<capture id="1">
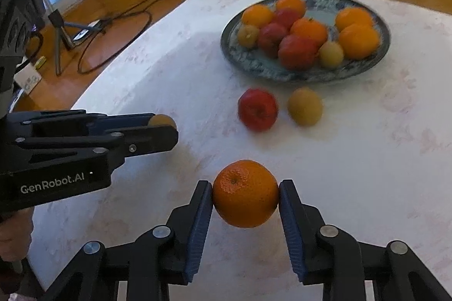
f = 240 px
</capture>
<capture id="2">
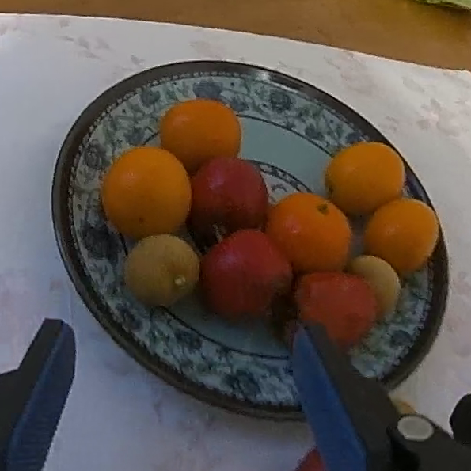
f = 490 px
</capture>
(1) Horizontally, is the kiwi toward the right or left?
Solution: left
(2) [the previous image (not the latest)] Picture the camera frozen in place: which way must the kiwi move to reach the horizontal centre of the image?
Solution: left
